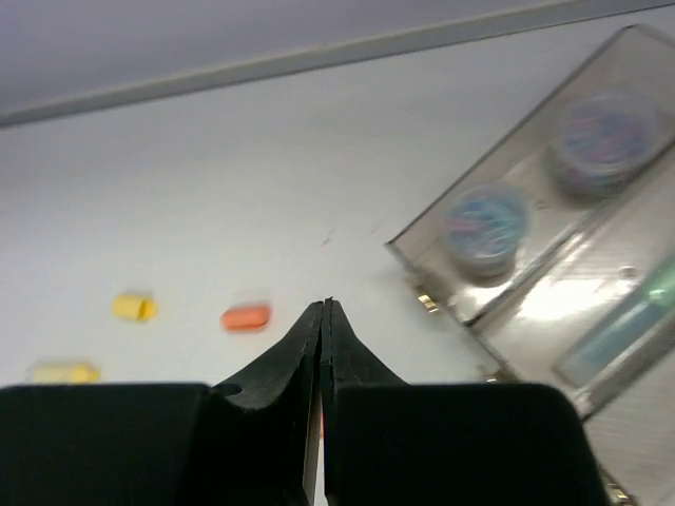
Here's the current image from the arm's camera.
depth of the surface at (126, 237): 18.5 in
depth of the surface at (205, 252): 16.8 in
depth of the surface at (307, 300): 14.7 in
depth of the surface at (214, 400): 1.4 in
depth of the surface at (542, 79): 13.9 in
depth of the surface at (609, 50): 13.2 in
